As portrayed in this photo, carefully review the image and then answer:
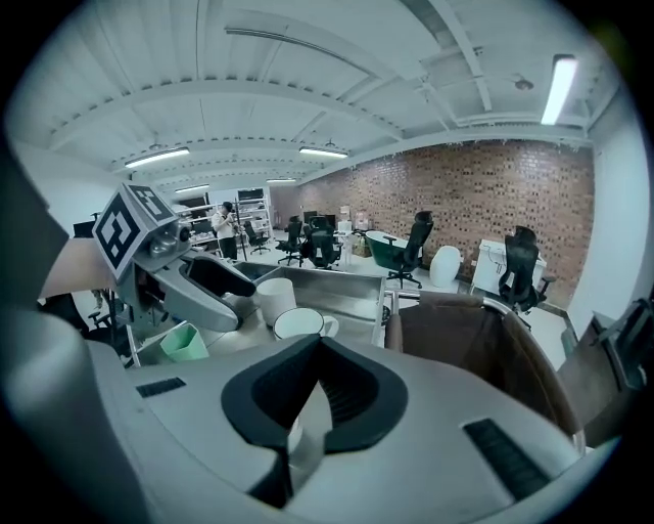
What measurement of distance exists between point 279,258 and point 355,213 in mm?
2447

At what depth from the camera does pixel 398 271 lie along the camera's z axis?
8.956 ft

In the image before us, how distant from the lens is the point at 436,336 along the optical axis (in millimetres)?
327

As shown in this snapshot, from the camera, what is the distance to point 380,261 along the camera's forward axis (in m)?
3.052

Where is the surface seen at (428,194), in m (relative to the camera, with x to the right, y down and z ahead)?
(2.059, -1.296, 2.518)

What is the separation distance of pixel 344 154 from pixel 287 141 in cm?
133.4

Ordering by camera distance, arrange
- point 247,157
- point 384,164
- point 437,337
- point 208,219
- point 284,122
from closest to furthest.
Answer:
point 437,337 < point 284,122 < point 384,164 < point 247,157 < point 208,219

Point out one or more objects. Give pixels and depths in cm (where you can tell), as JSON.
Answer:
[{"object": "dark brown bin", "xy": [461, 337]}, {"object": "green cup", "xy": [186, 341]}, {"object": "plain white cup", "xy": [273, 300], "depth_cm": 32.2}]

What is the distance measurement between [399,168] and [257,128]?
2.979 meters

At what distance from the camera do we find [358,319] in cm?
39.5

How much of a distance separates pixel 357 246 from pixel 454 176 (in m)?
2.593

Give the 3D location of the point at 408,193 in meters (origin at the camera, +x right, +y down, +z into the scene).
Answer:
(1.802, -1.427, 2.859)

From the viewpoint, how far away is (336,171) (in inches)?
171.88

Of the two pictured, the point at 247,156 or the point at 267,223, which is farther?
the point at 267,223

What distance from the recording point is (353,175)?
3.920m

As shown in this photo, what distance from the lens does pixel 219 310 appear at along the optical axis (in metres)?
0.125

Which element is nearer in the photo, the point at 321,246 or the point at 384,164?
the point at 321,246

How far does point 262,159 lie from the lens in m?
3.852
